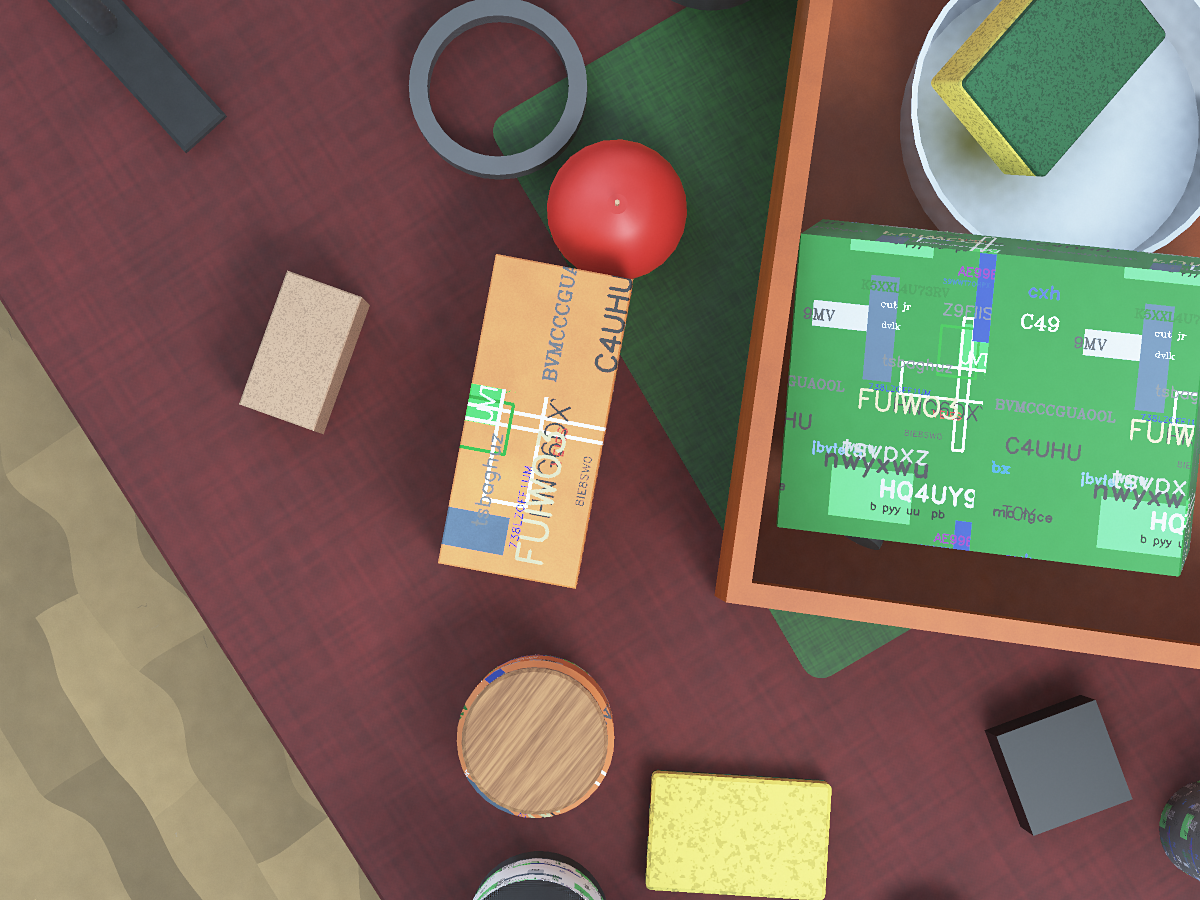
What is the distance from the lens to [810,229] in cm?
167.0

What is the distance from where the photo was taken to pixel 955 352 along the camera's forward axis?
164.6 centimetres

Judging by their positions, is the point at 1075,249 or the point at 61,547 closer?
the point at 1075,249

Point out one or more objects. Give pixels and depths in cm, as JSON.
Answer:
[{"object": "box", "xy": [994, 396], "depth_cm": 164.5}]

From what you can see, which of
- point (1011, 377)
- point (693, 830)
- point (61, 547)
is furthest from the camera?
point (61, 547)

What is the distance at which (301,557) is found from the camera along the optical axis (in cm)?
181.4

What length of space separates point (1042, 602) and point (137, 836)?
0.90 m

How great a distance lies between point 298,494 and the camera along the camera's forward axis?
181.5cm

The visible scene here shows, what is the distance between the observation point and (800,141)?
1649mm

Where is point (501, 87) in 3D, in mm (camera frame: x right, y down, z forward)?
(-54, -197, 1820)

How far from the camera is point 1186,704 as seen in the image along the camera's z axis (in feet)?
5.94

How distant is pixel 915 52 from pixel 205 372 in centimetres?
42.3

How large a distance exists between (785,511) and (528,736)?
17.5 centimetres

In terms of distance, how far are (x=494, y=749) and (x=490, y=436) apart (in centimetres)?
16.1

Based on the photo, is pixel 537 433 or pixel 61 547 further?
pixel 61 547

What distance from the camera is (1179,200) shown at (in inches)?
71.30

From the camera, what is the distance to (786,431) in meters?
1.67

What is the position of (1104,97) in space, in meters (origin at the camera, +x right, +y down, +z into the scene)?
(0.257, -0.179, 1.703)
